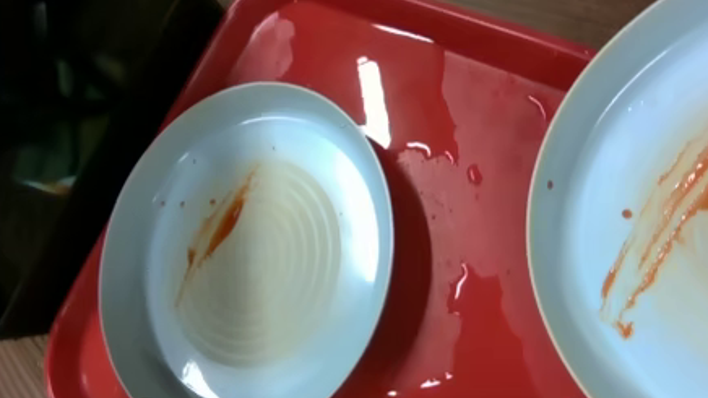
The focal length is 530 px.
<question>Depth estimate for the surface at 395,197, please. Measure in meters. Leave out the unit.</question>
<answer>0.256</answer>
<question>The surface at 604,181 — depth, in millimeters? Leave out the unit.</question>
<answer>201</answer>
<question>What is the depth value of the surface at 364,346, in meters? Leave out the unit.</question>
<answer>0.218</answer>
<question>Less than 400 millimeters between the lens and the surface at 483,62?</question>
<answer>yes</answer>
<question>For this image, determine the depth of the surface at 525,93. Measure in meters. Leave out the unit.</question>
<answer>0.241</answer>
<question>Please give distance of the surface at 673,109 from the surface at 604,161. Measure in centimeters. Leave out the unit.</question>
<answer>2.9</answer>
